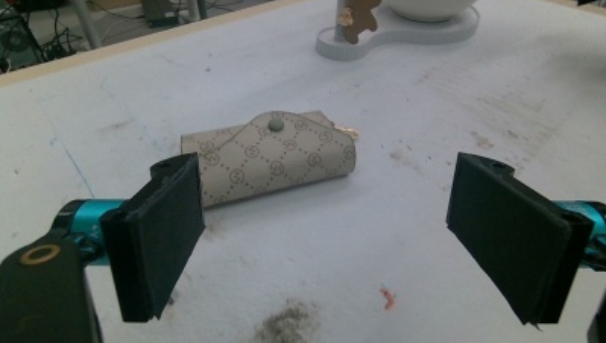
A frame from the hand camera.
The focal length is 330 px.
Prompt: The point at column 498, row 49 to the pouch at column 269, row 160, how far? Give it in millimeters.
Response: 345

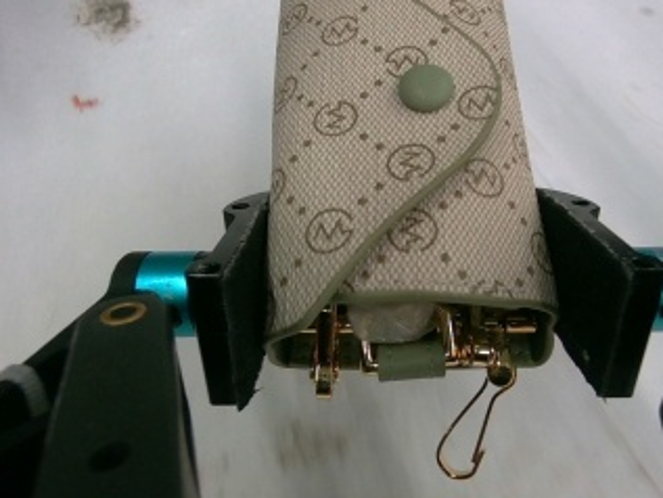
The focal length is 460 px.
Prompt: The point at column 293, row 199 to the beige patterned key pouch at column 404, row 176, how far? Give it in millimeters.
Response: 22

